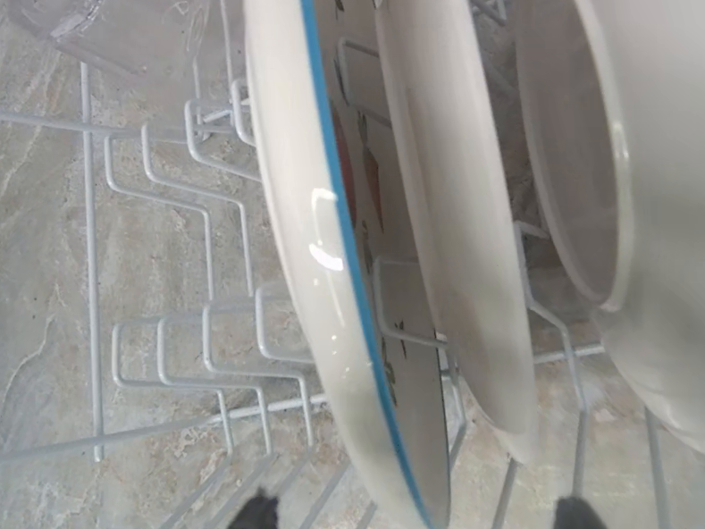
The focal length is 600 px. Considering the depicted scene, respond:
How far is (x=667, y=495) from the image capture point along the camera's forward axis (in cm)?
23.9

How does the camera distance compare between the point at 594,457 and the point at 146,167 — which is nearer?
the point at 594,457

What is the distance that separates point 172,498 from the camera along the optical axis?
36.7cm

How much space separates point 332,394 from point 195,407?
0.28 m

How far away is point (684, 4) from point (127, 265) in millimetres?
361

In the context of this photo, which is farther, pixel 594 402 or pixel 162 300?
pixel 162 300

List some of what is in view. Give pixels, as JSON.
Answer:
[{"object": "plain white plate", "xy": [457, 172]}, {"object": "foot ring", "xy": [620, 161]}]

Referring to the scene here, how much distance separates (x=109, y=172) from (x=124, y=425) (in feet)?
0.47

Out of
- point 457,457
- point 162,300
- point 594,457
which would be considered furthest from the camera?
point 162,300

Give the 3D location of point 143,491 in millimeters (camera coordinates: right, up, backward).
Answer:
(-117, -119, -378)

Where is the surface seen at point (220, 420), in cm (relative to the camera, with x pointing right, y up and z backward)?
(-7.0, -7.7, -34.9)

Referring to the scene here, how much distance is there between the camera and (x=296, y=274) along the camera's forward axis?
0.321ft

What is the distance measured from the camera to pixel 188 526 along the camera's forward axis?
0.36 m

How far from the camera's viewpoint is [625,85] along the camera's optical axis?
110mm

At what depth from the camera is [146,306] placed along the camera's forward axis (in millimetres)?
386

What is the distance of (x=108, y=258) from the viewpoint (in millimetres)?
404

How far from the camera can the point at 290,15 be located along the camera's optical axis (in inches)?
3.66

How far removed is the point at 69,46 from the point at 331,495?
23.2 centimetres
